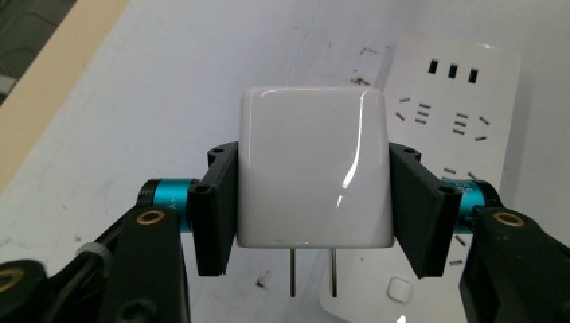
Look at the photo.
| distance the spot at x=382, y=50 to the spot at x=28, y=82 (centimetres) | 37 |
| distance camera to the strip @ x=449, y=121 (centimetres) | 20 |
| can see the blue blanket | no |
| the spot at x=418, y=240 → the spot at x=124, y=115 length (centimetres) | 27 |
